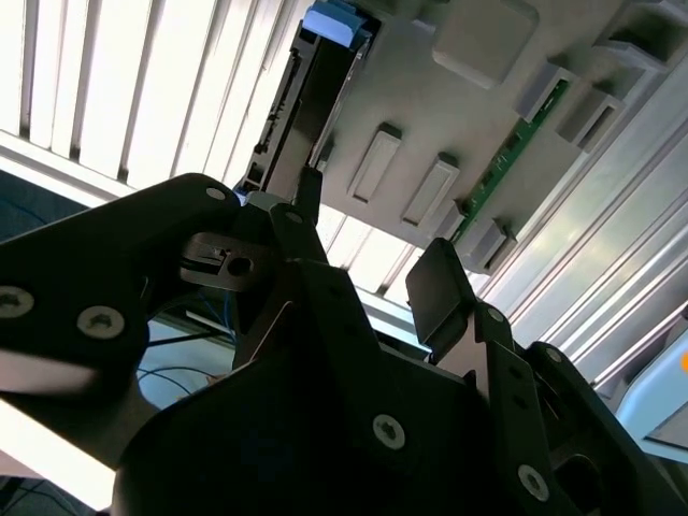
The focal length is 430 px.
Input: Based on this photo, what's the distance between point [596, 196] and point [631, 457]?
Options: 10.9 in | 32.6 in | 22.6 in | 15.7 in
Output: 10.9 in
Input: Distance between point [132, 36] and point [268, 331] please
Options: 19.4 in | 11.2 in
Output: 11.2 in
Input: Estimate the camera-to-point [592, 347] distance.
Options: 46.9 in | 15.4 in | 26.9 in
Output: 15.4 in
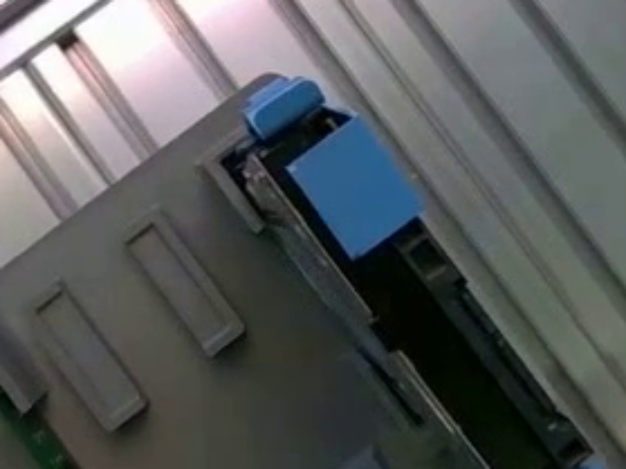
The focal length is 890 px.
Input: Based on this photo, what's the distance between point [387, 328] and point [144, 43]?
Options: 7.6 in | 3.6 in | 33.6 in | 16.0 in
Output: 7.6 in
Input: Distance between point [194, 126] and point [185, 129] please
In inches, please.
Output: 0.3 in.
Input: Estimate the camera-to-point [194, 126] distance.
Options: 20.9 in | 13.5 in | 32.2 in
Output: 13.5 in
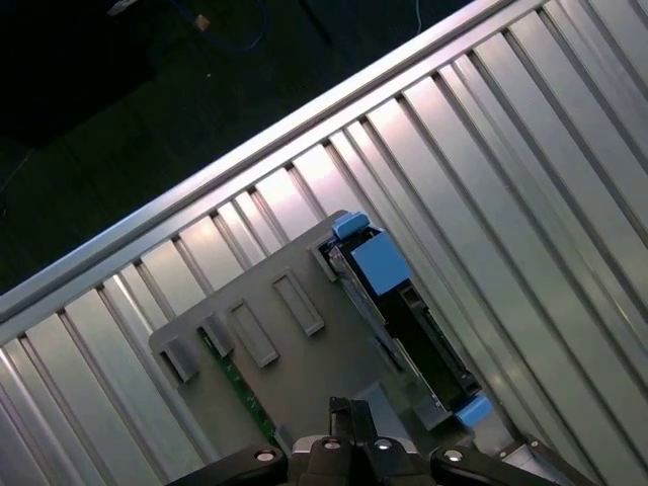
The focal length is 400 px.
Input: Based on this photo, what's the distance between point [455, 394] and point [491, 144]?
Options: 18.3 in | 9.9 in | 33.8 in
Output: 9.9 in
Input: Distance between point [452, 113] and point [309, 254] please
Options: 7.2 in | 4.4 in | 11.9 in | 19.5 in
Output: 7.2 in
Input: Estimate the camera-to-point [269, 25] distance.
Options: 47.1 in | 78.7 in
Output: 47.1 in
